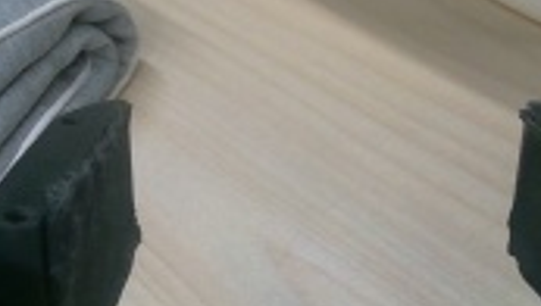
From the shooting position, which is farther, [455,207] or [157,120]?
[157,120]

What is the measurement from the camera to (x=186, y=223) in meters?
0.19

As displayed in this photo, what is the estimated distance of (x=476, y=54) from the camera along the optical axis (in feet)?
0.70

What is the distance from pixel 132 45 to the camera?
0.21 meters

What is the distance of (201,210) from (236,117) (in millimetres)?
32

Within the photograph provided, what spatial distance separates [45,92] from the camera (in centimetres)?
20.0

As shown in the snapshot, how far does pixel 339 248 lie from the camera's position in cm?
18.5

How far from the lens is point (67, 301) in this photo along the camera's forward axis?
6.6 centimetres

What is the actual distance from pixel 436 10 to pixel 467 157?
5.6 cm

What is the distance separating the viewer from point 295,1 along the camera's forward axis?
0.23 m

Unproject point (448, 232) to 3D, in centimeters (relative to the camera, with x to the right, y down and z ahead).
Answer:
(4.8, 2.1, 18.5)

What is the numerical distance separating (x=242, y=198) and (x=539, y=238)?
0.366 ft

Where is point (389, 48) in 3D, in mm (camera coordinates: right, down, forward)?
(38, -34, 217)

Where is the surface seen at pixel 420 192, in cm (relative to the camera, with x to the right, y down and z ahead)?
(4.2, 1.1, 19.2)

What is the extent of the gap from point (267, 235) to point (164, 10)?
3.65 inches

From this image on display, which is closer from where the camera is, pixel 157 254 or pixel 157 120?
pixel 157 254

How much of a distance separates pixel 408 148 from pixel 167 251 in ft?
0.24

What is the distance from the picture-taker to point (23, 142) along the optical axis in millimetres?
195

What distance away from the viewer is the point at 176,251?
0.621 feet
